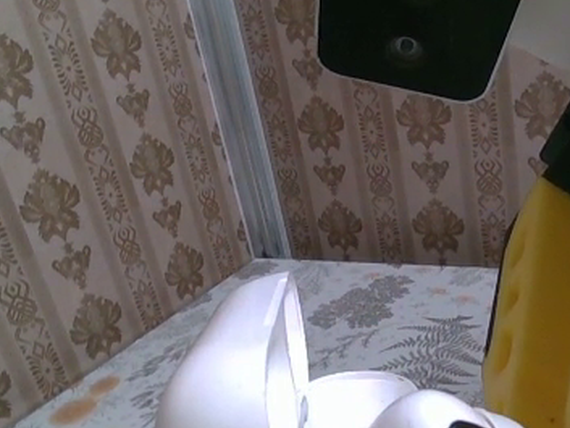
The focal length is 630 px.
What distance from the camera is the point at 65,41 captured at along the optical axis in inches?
26.80

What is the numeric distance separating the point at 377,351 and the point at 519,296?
0.459 metres

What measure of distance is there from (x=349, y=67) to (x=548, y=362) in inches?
3.18

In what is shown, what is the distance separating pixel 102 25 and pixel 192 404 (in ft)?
2.335

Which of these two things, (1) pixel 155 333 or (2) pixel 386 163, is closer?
(1) pixel 155 333

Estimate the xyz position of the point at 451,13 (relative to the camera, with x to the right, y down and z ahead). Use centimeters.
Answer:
(3.4, -4.1, 13.0)

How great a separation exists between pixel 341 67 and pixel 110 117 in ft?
2.009

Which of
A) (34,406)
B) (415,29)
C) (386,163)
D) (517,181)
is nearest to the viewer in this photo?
(415,29)

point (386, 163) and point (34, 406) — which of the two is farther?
point (386, 163)

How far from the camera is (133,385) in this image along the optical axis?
598mm

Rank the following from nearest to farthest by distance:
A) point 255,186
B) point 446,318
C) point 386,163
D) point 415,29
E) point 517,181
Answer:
point 415,29
point 446,318
point 517,181
point 386,163
point 255,186

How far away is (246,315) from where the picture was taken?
0.078m

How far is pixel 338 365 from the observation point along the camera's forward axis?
0.545 metres

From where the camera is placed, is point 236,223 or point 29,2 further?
point 236,223

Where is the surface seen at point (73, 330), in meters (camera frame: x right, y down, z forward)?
(-0.219, 0.122, 0.675)

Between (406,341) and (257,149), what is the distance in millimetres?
391

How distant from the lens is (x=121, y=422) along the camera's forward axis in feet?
1.770

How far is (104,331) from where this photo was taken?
27.79 inches

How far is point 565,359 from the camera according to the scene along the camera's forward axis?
0.103 m

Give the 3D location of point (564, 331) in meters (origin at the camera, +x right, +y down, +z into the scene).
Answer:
(0.049, 0.021, 0.105)

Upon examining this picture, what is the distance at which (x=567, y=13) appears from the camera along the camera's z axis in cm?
13.2

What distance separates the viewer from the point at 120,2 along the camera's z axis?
738mm

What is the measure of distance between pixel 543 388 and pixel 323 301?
0.587 m
